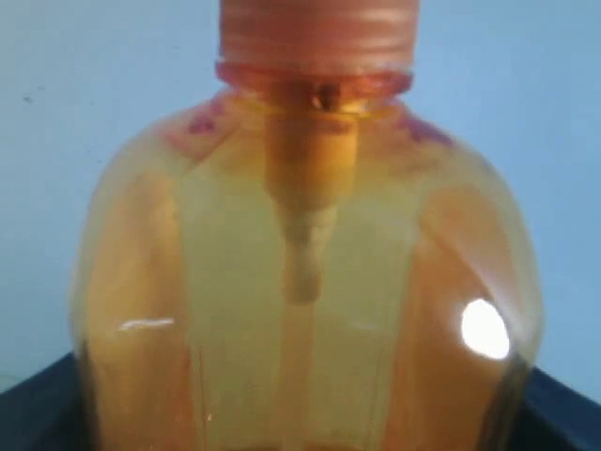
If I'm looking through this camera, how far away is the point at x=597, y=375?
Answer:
481 mm
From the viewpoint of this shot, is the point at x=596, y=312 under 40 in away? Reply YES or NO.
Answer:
YES
